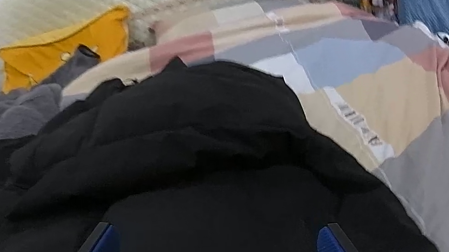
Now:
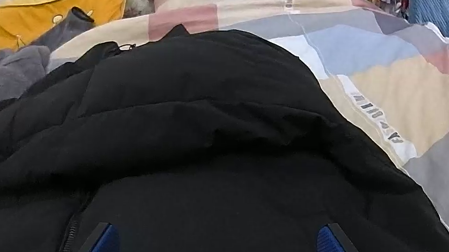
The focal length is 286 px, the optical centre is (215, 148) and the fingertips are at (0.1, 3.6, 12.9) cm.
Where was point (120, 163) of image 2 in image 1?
[125, 185]
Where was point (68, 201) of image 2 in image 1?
[84, 220]
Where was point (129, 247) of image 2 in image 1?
out of view
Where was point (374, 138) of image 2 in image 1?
[348, 144]
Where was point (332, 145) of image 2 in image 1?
[305, 155]
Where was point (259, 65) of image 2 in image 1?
[238, 91]
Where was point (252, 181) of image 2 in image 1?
[232, 191]
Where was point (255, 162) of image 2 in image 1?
[236, 175]
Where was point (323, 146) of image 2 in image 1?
[299, 157]
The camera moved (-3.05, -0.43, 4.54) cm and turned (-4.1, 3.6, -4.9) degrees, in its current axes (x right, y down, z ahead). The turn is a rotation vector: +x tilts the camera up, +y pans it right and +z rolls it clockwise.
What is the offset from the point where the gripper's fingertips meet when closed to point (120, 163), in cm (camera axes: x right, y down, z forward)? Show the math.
Match in image 1: (125, 185)
Lens distortion: small
Without the rotation = (125, 185) rotated by (4.1, -3.6, 4.9) degrees = (103, 156)
Shift in x = 103 - 120 = -17 px
Pixels from centre = 103 - 215 = -112 px
Depth = (focal length * move right - pixels from centre * move ahead) / shift = (286 * (-3.05) - (-112) * 4.54) / (-17) = (-872.3 - (-508.48)) / (-17) = -363.82 / (-17) = 21.4 cm
Right of the camera: about -7.4 cm
Down from the camera: about 1.2 cm
Offset = (right, down, depth) - fingertips = (-7.4, 1.2, 21.4) - (0.1, 3.6, 12.9) = (-7.5, -2.4, 8.5) cm
If I closed now, would that point be between the fingertips? no
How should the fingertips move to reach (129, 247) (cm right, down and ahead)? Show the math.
Match in image 1: out of view, so can't triangulate
Depth: about 15.9 cm
Right of the camera: about -5.2 cm
Down from the camera: about 5.9 cm
Offset = (right, down, depth) - fingertips = (-5.2, 5.9, 15.9) - (0.1, 3.6, 12.9) = (-5.3, 2.3, 3.0) cm
If I closed now, would that point be between the fingertips? no
